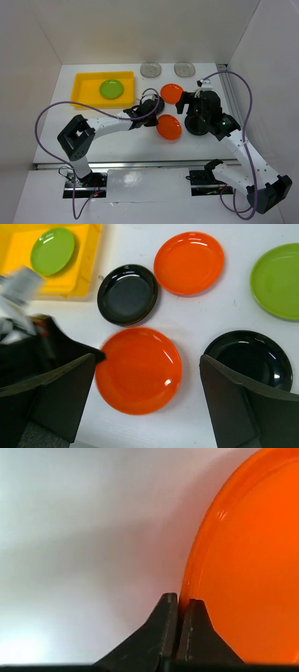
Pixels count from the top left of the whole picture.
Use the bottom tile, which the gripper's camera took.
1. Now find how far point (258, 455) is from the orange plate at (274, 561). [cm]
approx 5.8 centimetres
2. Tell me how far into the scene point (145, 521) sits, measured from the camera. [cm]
Roughly 18.2 centimetres from the viewpoint.
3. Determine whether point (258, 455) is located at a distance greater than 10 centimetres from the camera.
Yes
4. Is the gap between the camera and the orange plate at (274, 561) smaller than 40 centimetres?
Yes
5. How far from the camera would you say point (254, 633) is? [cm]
Roughly 20.0 centimetres.
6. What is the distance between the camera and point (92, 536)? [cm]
Its depth is about 17.6 centimetres.
